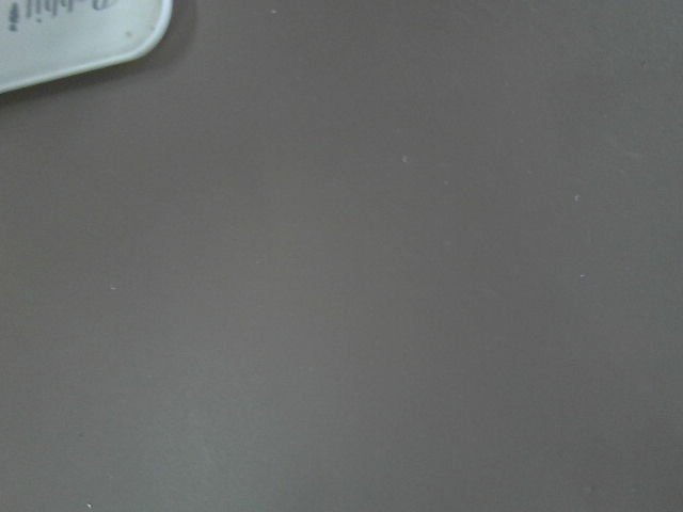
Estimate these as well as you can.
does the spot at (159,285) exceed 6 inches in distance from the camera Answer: yep
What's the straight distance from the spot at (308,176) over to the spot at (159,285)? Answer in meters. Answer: 0.128 meters
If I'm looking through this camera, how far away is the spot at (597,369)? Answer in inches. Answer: 11.4 inches
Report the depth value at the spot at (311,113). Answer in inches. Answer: 11.6 inches
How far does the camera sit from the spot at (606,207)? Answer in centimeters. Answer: 27.2 centimeters
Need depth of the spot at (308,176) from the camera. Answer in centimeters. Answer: 30.2 centimeters
